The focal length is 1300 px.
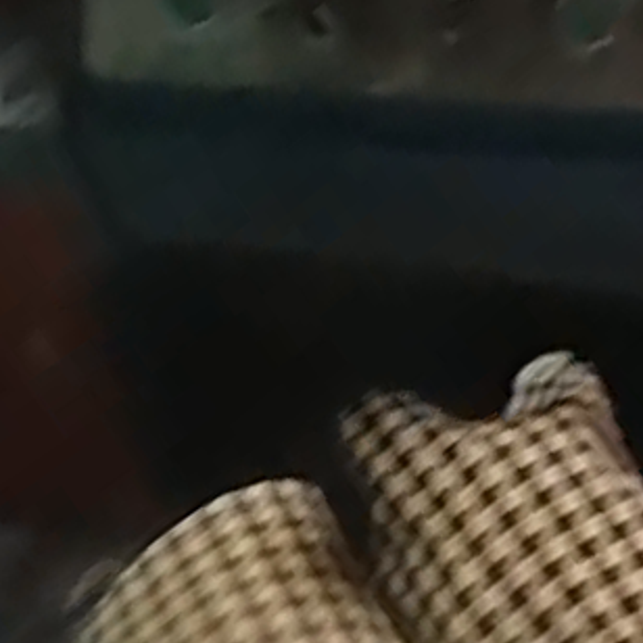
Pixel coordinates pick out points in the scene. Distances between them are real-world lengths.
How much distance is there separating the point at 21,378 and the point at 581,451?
37.2 centimetres

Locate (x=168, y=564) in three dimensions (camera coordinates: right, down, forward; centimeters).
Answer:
(-5.6, 8.8, 47.1)

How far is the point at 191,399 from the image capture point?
0.729 meters

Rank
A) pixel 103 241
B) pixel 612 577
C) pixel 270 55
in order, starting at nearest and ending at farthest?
pixel 612 577
pixel 270 55
pixel 103 241

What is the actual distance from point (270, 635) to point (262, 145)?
0.921 ft

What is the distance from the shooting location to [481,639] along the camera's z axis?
17.02 inches

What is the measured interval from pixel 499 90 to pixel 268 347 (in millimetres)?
186

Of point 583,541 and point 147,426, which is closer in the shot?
point 583,541

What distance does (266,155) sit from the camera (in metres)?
0.645

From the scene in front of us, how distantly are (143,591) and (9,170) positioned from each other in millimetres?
277

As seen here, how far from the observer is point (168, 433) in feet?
2.422

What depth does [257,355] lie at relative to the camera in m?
0.712

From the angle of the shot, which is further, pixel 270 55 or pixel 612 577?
pixel 270 55

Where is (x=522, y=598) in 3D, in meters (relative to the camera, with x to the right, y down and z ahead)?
(0.066, 0.091, 0.431)

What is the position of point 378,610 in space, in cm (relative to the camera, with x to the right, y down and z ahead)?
(2.0, 10.4, 46.7)

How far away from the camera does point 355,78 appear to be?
60.9 centimetres

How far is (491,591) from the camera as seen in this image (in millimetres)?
436

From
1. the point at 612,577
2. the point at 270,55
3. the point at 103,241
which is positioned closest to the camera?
the point at 612,577

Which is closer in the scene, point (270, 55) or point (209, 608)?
point (209, 608)

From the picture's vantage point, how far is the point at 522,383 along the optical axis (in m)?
0.535

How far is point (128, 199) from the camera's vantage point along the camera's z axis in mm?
676

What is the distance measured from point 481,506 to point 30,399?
36.0 centimetres

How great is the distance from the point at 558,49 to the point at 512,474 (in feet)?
0.802
